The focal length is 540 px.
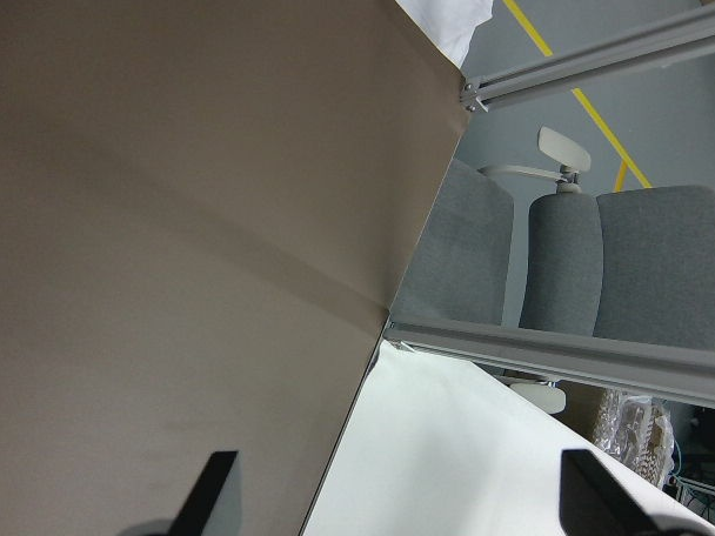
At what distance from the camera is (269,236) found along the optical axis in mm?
473

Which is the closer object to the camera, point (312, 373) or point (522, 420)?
point (312, 373)

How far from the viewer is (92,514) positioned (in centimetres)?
38.2

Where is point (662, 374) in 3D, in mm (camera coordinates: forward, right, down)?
(374, 210, 73)

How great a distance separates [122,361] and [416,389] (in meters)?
0.385

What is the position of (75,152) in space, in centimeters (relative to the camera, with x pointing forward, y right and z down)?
(38.0, -19.8, -8.1)

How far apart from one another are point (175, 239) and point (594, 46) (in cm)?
44.2

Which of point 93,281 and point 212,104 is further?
point 212,104

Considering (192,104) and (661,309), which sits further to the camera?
(661,309)

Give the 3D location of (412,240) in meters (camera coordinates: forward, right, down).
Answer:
(0.585, 0.059, -0.030)

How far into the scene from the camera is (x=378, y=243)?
55.3cm

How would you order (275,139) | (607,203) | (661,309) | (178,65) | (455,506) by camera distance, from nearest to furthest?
(178,65)
(275,139)
(455,506)
(661,309)
(607,203)

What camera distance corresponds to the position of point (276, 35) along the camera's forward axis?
19.10 inches

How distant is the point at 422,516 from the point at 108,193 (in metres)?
0.522

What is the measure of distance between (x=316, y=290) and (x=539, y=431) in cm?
51.3

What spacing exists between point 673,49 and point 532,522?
0.654 m

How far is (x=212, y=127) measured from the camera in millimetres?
443

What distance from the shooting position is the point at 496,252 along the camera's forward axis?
134.3 cm

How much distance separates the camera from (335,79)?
1.718ft

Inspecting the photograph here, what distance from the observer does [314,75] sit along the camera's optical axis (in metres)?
0.509

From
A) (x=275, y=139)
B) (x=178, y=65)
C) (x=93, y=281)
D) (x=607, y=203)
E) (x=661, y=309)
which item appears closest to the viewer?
(x=93, y=281)

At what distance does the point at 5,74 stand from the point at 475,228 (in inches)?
42.46

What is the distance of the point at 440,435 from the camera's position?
703 mm
